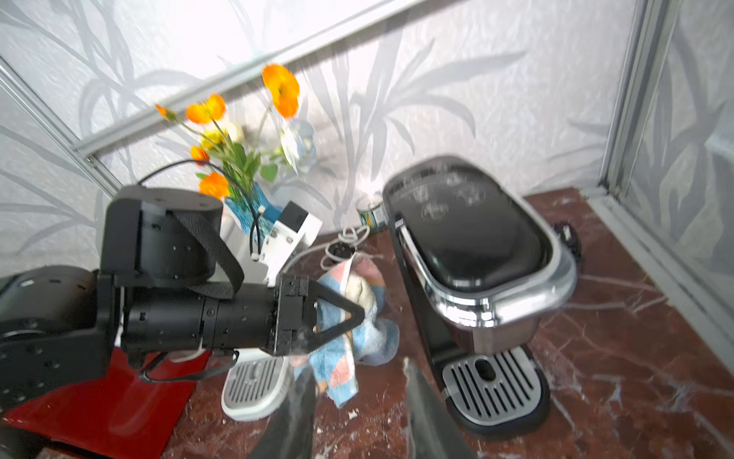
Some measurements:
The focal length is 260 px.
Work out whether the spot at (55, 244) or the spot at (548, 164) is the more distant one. the spot at (55, 244)
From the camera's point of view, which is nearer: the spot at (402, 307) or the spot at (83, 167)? the spot at (402, 307)
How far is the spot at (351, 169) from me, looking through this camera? around 627 mm
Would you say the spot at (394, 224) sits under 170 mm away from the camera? no
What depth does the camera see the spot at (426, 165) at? around 290 mm
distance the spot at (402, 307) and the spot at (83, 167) around 909 mm
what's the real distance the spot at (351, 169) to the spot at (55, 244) around 757 mm
